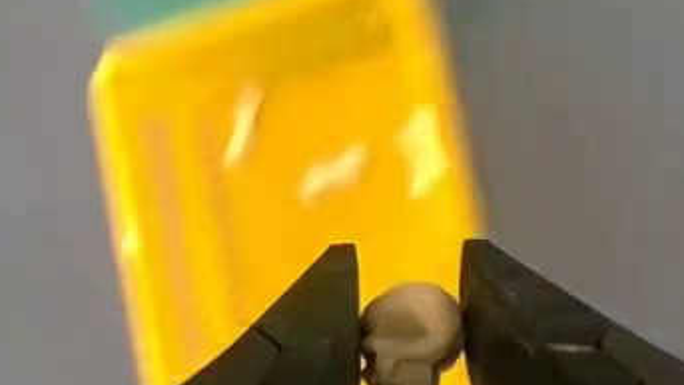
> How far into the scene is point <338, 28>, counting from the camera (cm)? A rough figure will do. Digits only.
20
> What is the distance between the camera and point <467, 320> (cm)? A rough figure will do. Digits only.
10
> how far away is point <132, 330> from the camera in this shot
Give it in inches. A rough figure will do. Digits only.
11
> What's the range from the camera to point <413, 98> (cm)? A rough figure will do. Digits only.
22
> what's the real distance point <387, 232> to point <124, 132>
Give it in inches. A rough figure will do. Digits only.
4
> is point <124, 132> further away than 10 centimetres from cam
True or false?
True
